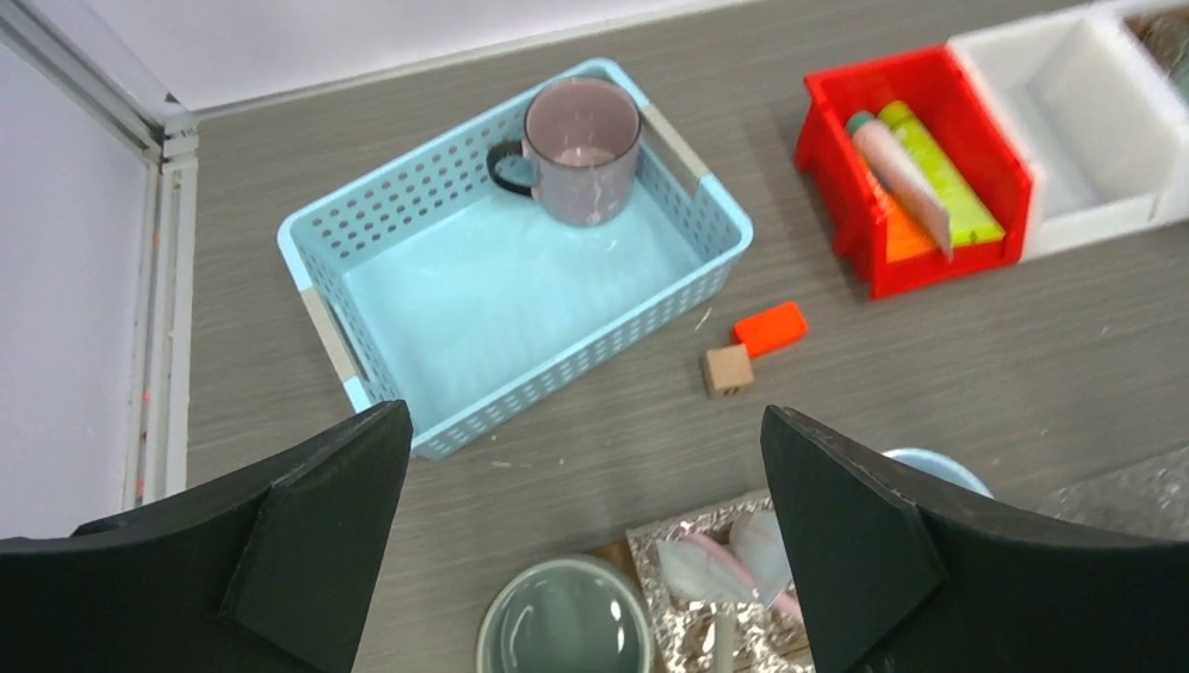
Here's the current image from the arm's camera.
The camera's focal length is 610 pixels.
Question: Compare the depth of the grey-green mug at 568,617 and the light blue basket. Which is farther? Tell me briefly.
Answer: the light blue basket

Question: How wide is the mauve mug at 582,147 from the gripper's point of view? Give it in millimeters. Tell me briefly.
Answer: Best guess: 96 millimeters.

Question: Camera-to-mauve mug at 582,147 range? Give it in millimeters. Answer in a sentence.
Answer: It's 499 millimeters away.

